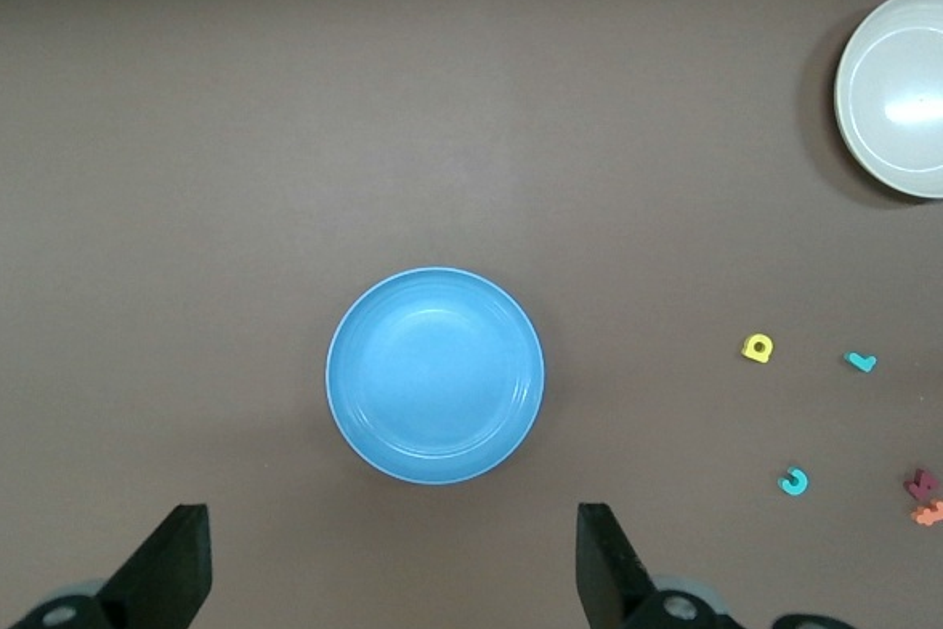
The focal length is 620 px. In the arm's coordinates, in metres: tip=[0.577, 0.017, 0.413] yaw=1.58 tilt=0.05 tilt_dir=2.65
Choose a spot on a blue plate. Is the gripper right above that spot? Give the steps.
Blue plate: at (435, 363)
Where the gripper would land: (414, 329)
Error right in the image ≈ 0.020 m
Error up in the image ≈ -0.032 m
Image right, in the arm's axes = (cos(yaw), sin(yaw)) = (cos(1.58), sin(1.58)) = (-0.009, 1.000)
Image up, in the arm's axes = (-sin(yaw), cos(yaw)) = (-1.000, -0.009)
Move = error right × image right + error up × image up = 0.020 × (-0.009, 1.000) + (-0.032) × (-1.000, -0.009) = (0.032, 0.020) m
New position = tip + move = (0.577, 0.017) + (0.032, 0.020) = (0.609, 0.037) m
Length of the move = √(0.032² + 0.020²) = 0.038 m
Lined up (within 0.02 m)? 0.038 ≥ 0.02, so no
